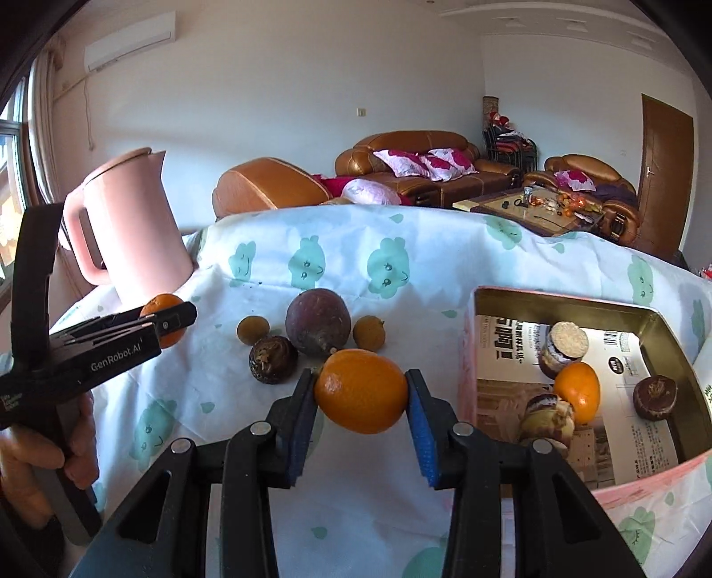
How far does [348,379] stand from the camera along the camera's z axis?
0.335ft

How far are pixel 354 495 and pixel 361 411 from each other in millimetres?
66

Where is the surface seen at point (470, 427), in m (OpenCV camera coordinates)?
(0.035, 0.038, 0.075)

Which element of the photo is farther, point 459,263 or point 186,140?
point 186,140

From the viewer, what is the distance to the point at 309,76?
1808 mm

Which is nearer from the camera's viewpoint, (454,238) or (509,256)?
(509,256)

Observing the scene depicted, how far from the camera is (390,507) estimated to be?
0.114 m

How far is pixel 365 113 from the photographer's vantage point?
230.4 centimetres

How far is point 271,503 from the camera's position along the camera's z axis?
0.384 feet

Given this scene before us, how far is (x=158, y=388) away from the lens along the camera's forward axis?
7.24 inches

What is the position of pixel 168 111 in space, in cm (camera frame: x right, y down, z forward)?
(-148.4, -151.5, 131.4)

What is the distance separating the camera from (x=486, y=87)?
296.2 cm

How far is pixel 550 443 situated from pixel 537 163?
14.714 feet

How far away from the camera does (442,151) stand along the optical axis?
250.1cm

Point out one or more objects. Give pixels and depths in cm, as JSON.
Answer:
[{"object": "dark brown fruit", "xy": [273, 359], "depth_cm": 18.6}, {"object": "pink tin box", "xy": [583, 311], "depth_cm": 16.9}, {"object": "big purple fruit", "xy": [317, 321], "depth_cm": 18.1}, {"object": "tablecloth", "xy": [401, 258], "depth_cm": 25.9}]

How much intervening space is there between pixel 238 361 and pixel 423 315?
0.164 m

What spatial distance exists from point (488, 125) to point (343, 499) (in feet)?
14.641
